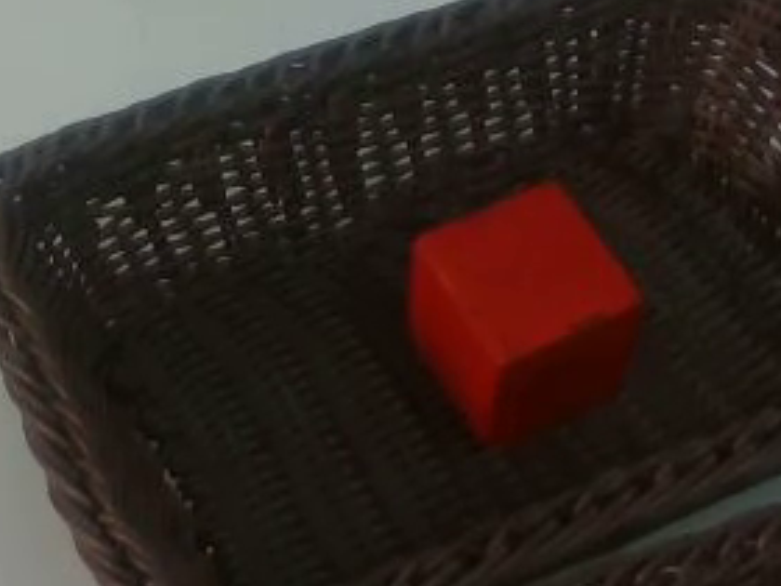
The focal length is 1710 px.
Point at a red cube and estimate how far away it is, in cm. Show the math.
Pixel: (522, 302)
Opposite edges: (475, 213), (575, 413)
Size in the image = √((575 − 475)² + (413 − 213)²) = 224 px
True size ≈ 6.8 cm
Depth = focal length × true size ÷ size in the image = 1710 × 6.8 ÷ 224 = 51.9 cm
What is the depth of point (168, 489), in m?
0.507
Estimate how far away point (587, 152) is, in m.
0.590
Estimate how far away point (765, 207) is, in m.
0.572
